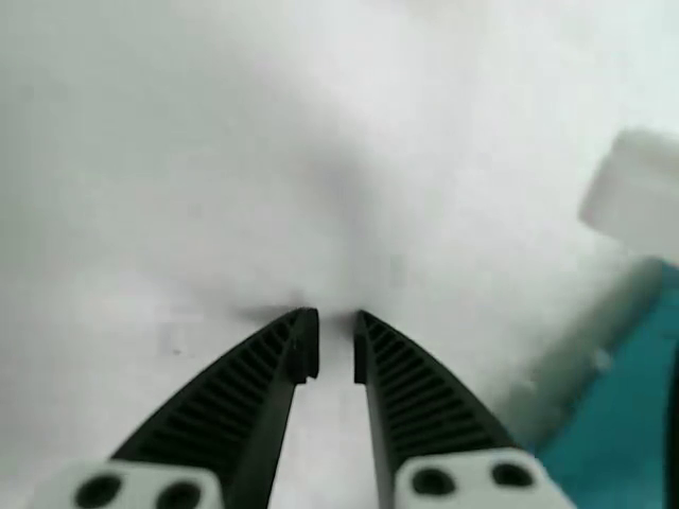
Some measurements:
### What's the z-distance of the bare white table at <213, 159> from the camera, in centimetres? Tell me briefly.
The estimated depth of the bare white table at <213, 159> from the camera is 12.5 cm.

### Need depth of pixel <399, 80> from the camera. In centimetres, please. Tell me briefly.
The distance from the camera to pixel <399, 80> is 12.2 cm.

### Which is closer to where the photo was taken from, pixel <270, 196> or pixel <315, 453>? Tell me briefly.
Weighing pixel <270, 196> against pixel <315, 453> for camera distance, the nearer is pixel <270, 196>.

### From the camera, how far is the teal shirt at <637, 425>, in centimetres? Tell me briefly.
The distance between the lens and the teal shirt at <637, 425> is 15.0 cm.

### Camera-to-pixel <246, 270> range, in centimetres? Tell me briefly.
Seen from the camera, pixel <246, 270> lies at a depth of 13.9 cm.

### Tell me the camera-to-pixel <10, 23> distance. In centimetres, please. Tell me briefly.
In camera coordinates, pixel <10, 23> has a depth of 10.9 cm.

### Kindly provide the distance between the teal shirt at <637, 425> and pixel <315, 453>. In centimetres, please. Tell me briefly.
Between the teal shirt at <637, 425> and pixel <315, 453>, the distance is 10.5 cm.

